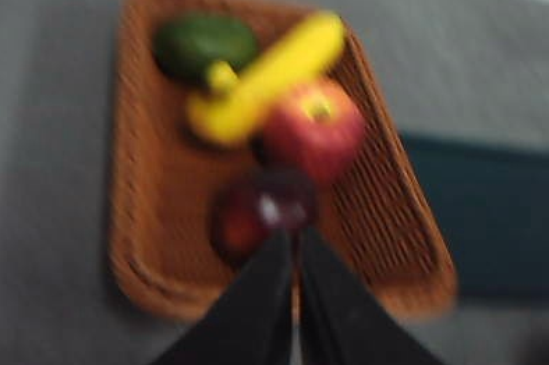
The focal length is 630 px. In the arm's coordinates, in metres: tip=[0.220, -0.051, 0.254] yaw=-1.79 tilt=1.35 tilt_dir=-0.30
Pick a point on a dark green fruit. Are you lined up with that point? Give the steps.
Dark green fruit: at (204, 46)
Going straight down, the gripper lands: below the picture
Error right in the picture ≈ -0.023 m
Error up in the picture ≈ 0.327 m
Picture right, in the arm's axes = (cos(yaw), sin(yaw)) = (cos(-1.79), sin(-1.79)) = (-0.217, -0.976)
Picture up, in the arm's axes = (-sin(yaw), cos(yaw)) = (0.976, -0.217)
Move = error right × picture right + error up × picture up = -0.023 × (-0.217, -0.976) + 0.327 × (0.976, -0.217) = (0.324, -0.049) m
New position = tip + move = (0.220, -0.051) + (0.324, -0.049) = (0.544, -0.100) m
Length of the move = √(0.324² + (-0.049)²) = 0.328 m
Lined up (within 0.02 m)? 0.328 ≥ 0.02, so no
